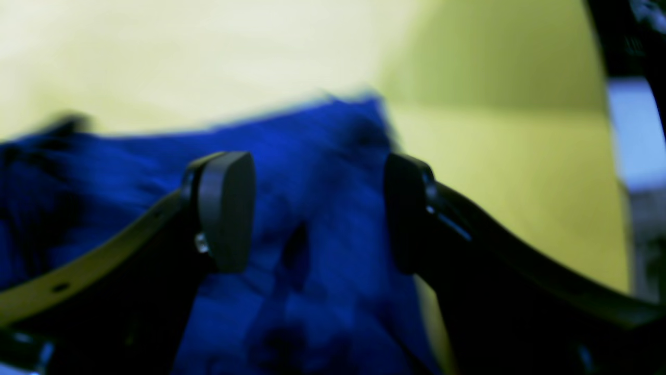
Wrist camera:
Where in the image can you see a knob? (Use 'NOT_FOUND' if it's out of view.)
NOT_FOUND
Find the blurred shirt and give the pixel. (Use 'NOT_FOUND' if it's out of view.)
322,157
